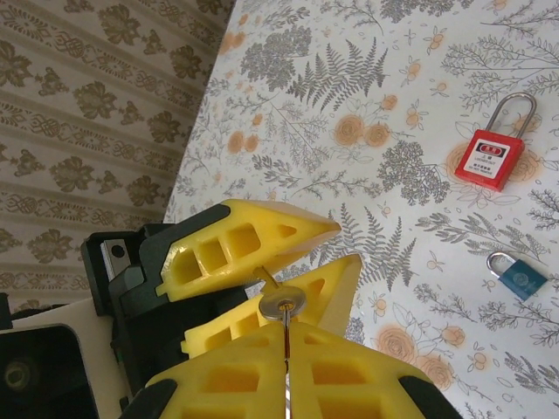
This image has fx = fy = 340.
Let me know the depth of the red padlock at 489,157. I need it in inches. Its depth is about 11.6 in.
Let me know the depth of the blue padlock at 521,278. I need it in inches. Its depth is about 10.7 in.
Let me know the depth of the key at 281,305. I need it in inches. Its depth is about 4.2 in.
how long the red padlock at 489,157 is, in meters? I'd guess 0.090 m.
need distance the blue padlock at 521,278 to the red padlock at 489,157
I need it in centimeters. roughly 10.4 cm
